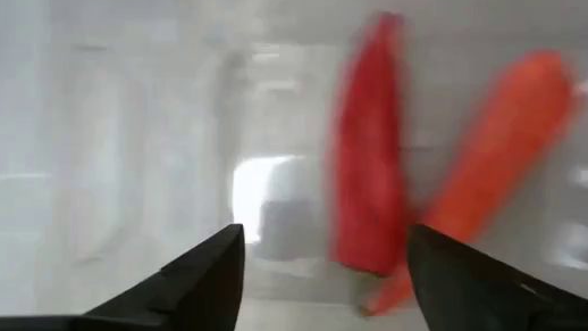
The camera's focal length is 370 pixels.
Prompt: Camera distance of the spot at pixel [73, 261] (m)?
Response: Somewhere near 0.220 metres.

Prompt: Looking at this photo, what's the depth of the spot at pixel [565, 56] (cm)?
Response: 18.9 centimetres from the camera.

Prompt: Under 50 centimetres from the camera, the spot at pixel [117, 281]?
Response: Yes.

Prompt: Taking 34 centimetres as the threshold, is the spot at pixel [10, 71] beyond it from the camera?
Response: No.

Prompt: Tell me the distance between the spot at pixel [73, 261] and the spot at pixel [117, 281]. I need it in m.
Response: Estimated: 0.032 metres.

